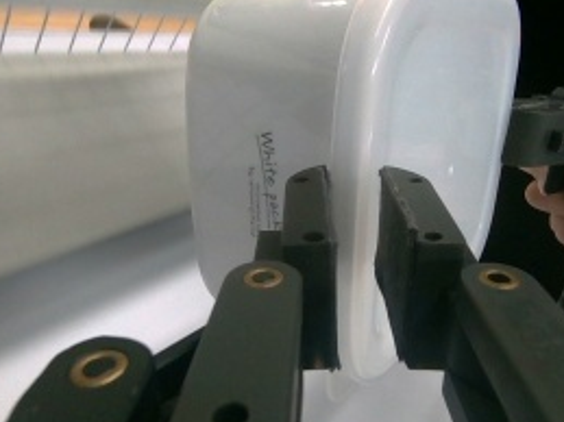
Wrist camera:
What's the distance from my viewpoint to the surface at (247, 383)?
A. 43 centimetres
B. 11 centimetres
C. 22 centimetres
D. 5 centimetres
Answer: D. 5 centimetres
am i right that the surface at (20, 177) is further from camera than the surface at (170, 242)
A. No
B. Yes
Answer: A. No
For this image, determine the depth of the surface at (184, 405).
A. 3 centimetres
B. 5 centimetres
Answer: B. 5 centimetres
Tell me: the surface at (477, 14) or the surface at (64, 181), which is nearer the camera?
A. the surface at (64, 181)
B. the surface at (477, 14)
Answer: B. the surface at (477, 14)
So how far is the surface at (477, 14) from the surface at (20, 177)?
A. 13 centimetres
B. 28 centimetres
C. 6 centimetres
D. 60 centimetres
Answer: B. 28 centimetres
How much distance separates the camera from the surface at (79, 155)?
A. 34 centimetres
B. 13 centimetres
C. 21 centimetres
Answer: A. 34 centimetres
